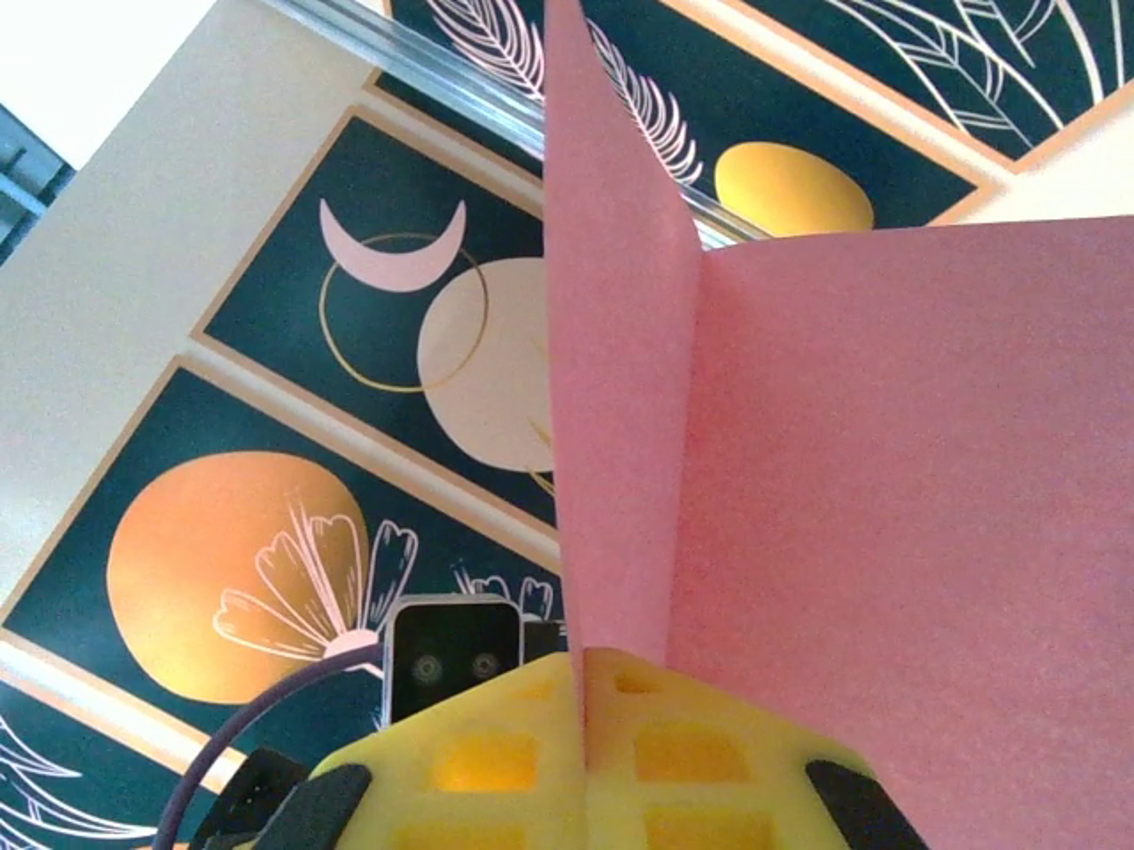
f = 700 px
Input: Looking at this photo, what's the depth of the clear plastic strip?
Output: 80.8cm
